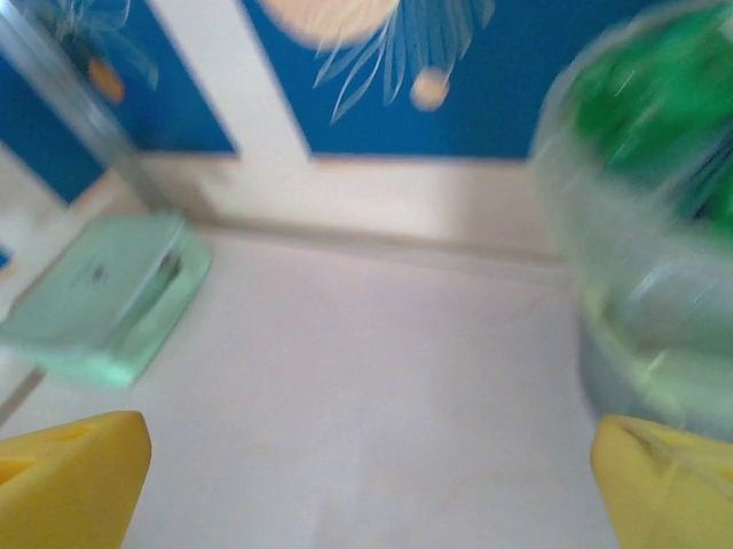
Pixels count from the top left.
Question: Please tell me whether point [124, 452] or point [325, 530] is farther from the camera.
Answer: For point [124, 452] versus point [325, 530], the deeper object is point [325, 530].

Question: Of point [28, 195] and point [215, 469], which sits deeper in the scene?
Answer: Given point [28, 195] and point [215, 469], the farther one from the lens is point [28, 195].

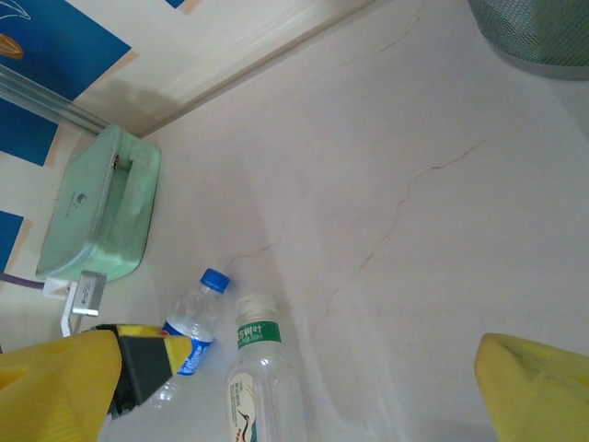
Question: Please tell me whether point [503, 259] or point [52, 259] is farther from the camera.
Answer: For point [503, 259] versus point [52, 259], the deeper object is point [52, 259].

Question: Of point [94, 265] and point [256, 349], which sits deeper in the scene?
Answer: Given point [94, 265] and point [256, 349], the farther one from the lens is point [94, 265].

